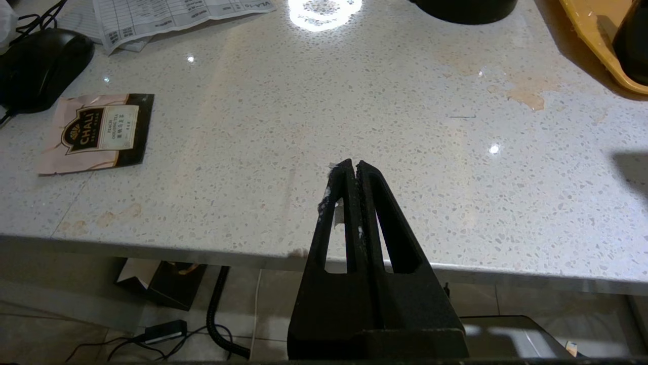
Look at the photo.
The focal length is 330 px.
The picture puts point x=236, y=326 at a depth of 103.8 cm.
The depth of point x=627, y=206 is 27.0 cm.
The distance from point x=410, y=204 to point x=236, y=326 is 94.6 cm.
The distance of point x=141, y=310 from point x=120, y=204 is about 91.6 cm.
